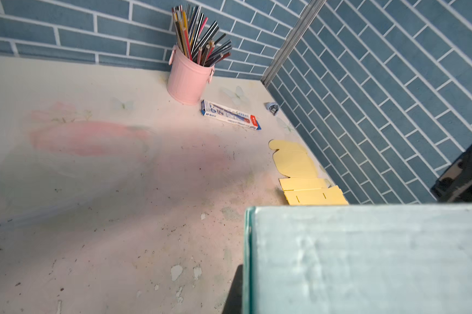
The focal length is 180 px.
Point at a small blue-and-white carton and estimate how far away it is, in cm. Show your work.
Location: (231, 115)
Edge pixels: (201, 106), (259, 124)
Span in pixels = sqrt((259 - 201)**2 + (124 - 106)**2) = 61 px
Real span ~ 19.8 cm
Distance = focal length * real span / span in pixels = 180 * 19.8 / 61 = 58.4 cm
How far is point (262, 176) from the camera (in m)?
0.526
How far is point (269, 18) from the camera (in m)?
0.635
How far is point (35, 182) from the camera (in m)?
0.266
